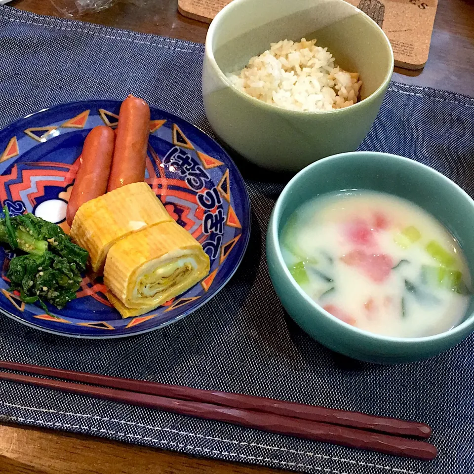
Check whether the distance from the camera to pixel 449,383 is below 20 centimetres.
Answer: No.
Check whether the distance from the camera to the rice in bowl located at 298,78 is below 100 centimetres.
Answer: Yes.
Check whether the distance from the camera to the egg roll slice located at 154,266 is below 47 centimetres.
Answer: Yes.
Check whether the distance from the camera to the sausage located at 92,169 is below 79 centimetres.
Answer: Yes.
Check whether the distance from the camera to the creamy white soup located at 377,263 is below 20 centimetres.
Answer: No.
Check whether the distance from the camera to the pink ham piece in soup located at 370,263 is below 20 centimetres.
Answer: No.
